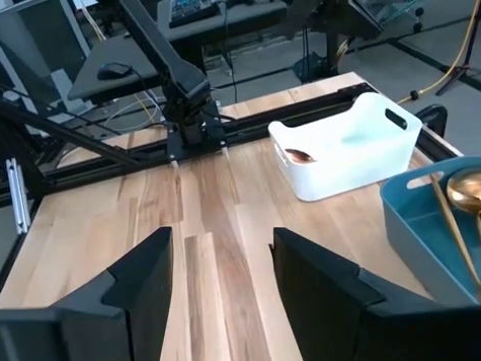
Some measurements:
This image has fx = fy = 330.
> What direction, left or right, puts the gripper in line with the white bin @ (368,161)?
Right.
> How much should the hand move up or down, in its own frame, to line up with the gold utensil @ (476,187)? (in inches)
Down by 3.2 in.
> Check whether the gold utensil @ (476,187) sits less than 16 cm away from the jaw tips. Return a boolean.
False
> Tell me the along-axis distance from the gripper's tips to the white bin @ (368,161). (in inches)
14.2 in.
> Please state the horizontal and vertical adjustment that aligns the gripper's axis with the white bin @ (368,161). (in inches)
Right by 9.4 in; down by 3.3 in.
